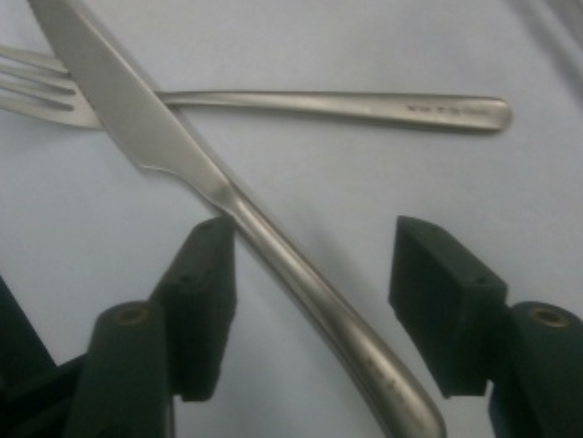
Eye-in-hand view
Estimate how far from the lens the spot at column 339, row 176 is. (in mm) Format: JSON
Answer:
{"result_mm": 145}
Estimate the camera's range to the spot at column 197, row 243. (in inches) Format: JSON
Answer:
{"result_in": 3.4}
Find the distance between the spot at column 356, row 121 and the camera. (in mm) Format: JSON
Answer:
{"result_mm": 146}
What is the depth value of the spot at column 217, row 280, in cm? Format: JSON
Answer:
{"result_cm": 7.9}
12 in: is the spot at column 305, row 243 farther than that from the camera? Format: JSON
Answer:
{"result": false}
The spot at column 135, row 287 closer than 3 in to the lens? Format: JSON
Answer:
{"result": false}
